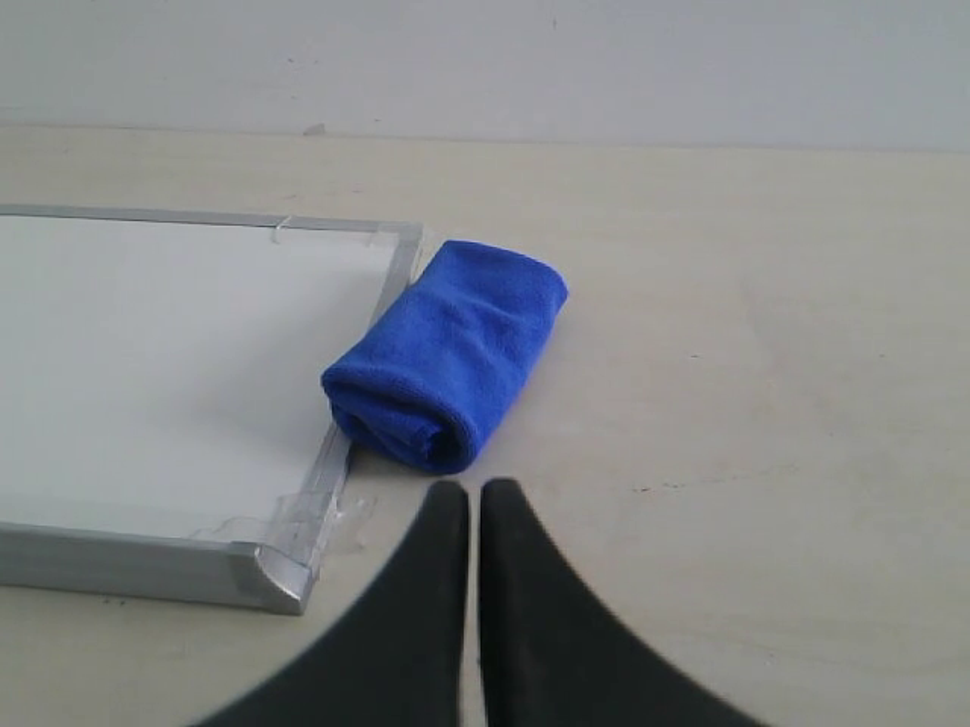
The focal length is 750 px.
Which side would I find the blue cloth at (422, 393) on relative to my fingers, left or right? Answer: Left.
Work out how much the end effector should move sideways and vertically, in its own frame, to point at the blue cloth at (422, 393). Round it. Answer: 2 cm left, 6 cm down.
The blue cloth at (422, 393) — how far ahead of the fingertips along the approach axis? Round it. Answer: 19 cm.
